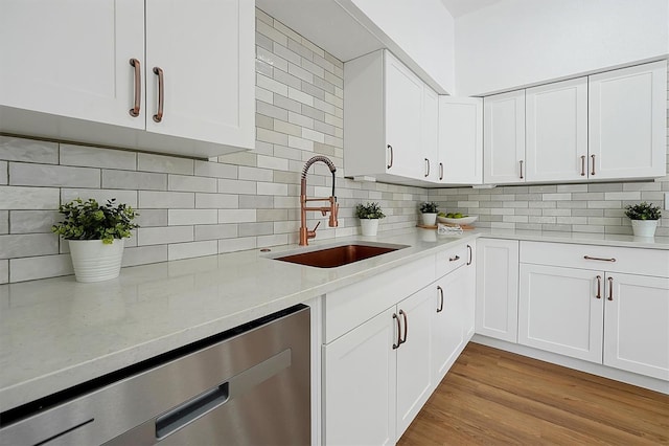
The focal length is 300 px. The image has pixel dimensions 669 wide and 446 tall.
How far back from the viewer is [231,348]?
64cm

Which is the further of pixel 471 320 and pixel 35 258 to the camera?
pixel 471 320

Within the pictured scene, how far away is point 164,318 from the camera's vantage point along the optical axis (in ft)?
1.98

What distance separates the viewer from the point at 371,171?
2.01 metres

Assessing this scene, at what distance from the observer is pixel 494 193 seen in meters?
2.97

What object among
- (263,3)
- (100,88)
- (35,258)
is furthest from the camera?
(263,3)

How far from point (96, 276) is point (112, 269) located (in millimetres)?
42

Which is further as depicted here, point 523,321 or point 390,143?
point 523,321

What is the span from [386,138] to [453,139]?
105 centimetres

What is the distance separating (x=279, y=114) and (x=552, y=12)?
2353 millimetres

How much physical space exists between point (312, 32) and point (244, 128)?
39.7 inches

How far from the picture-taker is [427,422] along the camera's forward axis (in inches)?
65.1

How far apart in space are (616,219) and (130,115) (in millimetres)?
3243

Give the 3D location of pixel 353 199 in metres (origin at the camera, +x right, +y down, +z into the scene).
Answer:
(0.14, -0.17, 2.21)

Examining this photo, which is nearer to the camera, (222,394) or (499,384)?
(222,394)

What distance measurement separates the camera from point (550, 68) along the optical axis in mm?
2363

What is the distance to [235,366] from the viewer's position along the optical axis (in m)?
0.65

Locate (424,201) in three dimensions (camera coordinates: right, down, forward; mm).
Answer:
(976, -231, 3277)

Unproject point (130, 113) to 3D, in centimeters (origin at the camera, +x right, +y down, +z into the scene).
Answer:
(-55, -29, 81)

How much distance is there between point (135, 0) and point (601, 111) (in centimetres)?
289

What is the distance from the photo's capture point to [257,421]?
710mm

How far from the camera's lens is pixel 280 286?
2.80 ft

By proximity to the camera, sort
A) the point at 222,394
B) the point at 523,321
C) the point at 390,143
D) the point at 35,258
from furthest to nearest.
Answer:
1. the point at 523,321
2. the point at 390,143
3. the point at 35,258
4. the point at 222,394
